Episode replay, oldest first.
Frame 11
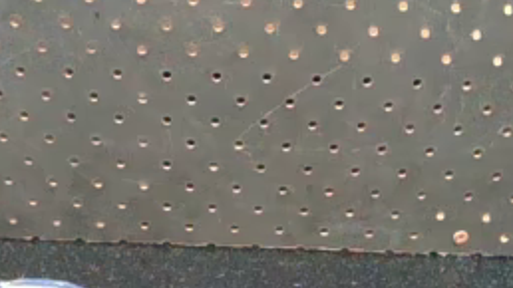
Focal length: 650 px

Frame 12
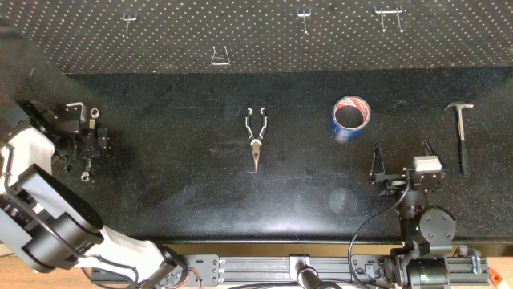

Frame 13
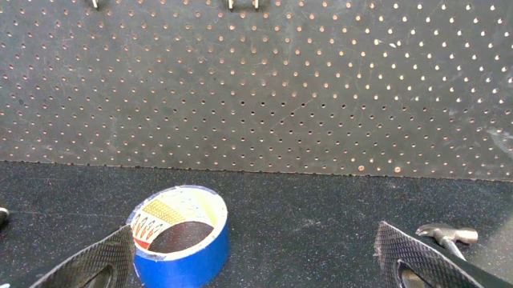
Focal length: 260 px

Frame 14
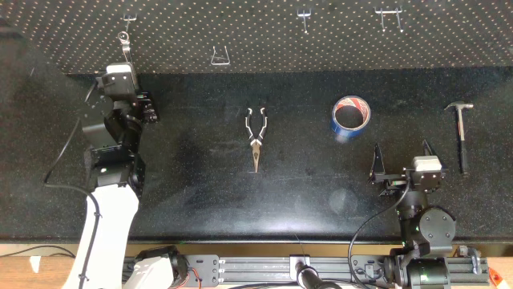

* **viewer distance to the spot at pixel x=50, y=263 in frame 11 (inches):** 13.9
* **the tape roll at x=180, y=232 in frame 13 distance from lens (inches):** 11.2
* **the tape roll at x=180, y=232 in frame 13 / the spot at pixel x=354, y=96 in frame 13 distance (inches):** 10.1
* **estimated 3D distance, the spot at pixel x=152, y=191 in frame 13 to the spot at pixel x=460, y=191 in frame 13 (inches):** 16.0
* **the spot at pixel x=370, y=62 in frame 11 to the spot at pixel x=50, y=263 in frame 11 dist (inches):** 8.0
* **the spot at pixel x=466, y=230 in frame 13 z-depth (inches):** 10.5
